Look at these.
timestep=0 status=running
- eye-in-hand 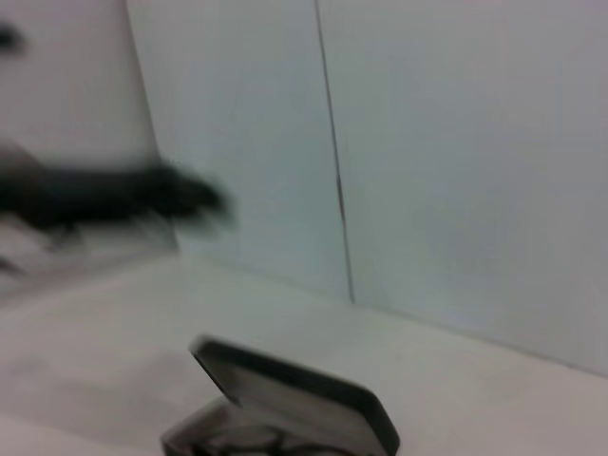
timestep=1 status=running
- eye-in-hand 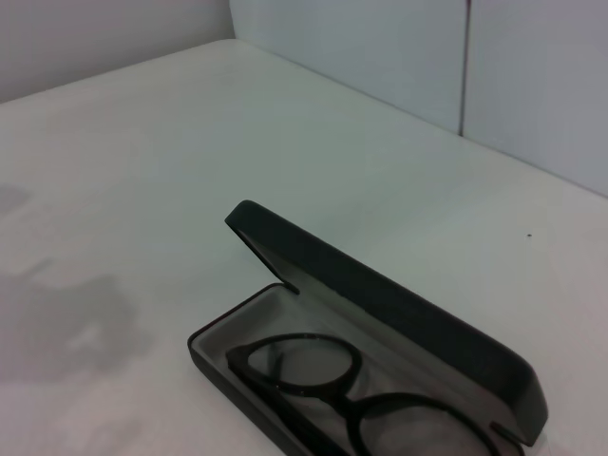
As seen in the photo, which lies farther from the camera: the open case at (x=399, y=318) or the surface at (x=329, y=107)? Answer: The surface at (x=329, y=107).
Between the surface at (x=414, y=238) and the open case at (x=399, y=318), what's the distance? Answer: 6.4 in.
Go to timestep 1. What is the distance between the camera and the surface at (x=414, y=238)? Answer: 14.8 in.
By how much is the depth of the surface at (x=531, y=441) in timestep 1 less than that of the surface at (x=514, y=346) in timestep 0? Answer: 11.2 in.
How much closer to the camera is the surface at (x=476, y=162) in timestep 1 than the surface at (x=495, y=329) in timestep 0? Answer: 3.1 in.
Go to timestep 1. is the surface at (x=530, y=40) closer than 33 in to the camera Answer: Yes.
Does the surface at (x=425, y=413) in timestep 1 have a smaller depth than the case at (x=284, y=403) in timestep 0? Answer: Yes.
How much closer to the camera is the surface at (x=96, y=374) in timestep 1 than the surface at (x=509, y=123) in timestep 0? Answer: 6.3 in.
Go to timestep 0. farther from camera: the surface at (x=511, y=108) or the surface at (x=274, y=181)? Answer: The surface at (x=274, y=181).
